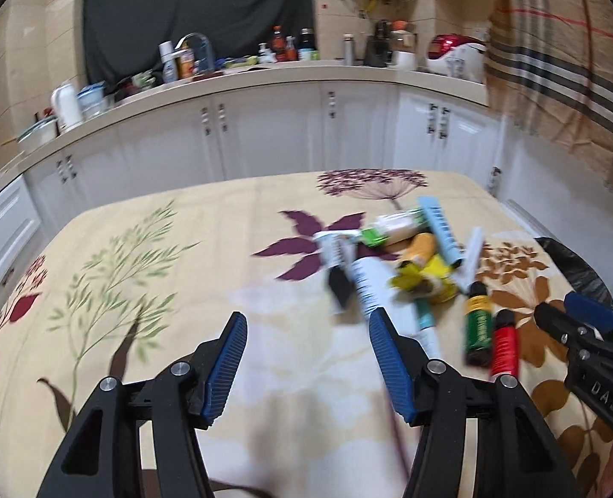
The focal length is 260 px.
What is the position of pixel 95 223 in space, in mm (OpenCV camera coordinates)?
(-361, -45, 340)

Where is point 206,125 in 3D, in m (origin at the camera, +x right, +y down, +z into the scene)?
(-0.396, -0.492, 0.904)

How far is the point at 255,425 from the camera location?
0.424 ft

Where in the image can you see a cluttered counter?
(227,72)

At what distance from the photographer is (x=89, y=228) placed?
1.075ft

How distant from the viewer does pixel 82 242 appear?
0.975 ft

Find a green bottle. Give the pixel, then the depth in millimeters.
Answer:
[479, 328], 146 millimeters

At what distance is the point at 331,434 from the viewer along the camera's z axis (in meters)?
0.124

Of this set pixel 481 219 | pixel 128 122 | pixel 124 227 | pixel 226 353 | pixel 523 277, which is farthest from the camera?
pixel 128 122

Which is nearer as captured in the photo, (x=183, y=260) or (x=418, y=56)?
(x=183, y=260)

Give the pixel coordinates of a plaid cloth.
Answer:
[573,63]

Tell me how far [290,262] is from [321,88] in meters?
0.937

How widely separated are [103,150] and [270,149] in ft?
2.506

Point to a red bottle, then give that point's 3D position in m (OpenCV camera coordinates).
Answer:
[506,343], at (0.138, 0.065, 0.134)

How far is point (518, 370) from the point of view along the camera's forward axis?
0.120m

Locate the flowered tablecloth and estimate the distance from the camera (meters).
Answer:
(176, 272), 0.235 meters

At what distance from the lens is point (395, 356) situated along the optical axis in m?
0.083

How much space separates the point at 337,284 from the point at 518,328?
0.540ft

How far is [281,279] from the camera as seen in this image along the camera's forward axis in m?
0.224

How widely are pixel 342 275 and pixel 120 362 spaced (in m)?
0.187

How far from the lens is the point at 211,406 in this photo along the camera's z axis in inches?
2.50

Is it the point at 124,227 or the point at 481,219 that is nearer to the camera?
the point at 481,219
